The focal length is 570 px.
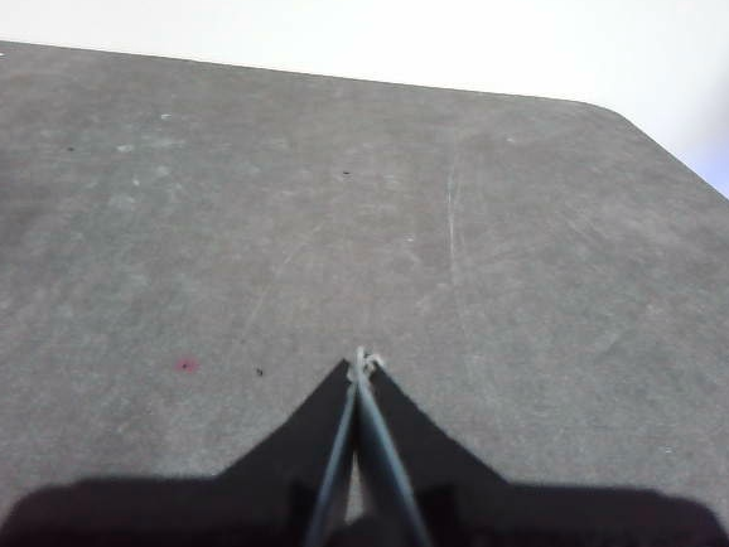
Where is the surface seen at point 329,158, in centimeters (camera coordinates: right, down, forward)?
(-3.2, -10.6, 51.6)

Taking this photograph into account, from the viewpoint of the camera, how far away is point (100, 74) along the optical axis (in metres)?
0.615

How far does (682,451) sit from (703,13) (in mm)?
630

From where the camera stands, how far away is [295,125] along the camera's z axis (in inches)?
22.45

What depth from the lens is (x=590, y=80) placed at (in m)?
0.739

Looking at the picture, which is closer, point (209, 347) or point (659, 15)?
point (209, 347)

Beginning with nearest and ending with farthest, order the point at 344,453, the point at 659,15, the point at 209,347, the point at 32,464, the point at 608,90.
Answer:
the point at 344,453 → the point at 32,464 → the point at 209,347 → the point at 659,15 → the point at 608,90

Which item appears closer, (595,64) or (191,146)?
(191,146)

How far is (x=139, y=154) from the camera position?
0.471m

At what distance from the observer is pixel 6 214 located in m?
0.374

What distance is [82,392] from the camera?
26.5cm

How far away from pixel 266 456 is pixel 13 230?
13.78 inches

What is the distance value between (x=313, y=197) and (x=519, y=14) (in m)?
0.413

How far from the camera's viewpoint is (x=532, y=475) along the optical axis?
26.1cm

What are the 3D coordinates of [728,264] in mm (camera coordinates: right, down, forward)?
(286, -8, 449)

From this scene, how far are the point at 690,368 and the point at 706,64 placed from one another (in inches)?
22.33

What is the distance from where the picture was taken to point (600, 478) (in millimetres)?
265

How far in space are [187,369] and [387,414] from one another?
208 millimetres

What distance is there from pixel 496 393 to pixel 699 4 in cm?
64.3

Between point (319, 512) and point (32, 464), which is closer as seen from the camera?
point (319, 512)

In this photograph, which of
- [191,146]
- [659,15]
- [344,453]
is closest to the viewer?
[344,453]

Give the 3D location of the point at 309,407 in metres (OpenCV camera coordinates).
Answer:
(-0.010, 0.024, 0.102)

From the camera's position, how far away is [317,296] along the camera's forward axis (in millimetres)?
346
